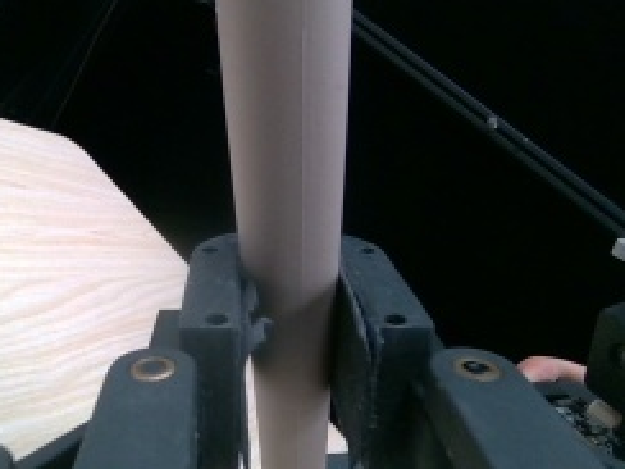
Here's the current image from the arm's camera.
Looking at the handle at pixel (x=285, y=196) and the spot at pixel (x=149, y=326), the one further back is the spot at pixel (x=149, y=326).
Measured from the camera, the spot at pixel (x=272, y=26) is 7 centimeters away.
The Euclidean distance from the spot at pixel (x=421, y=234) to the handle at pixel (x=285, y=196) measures 108 centimeters.
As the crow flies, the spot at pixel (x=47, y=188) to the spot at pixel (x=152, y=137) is 91 centimeters.
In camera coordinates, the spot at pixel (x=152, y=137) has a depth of 132 centimeters.
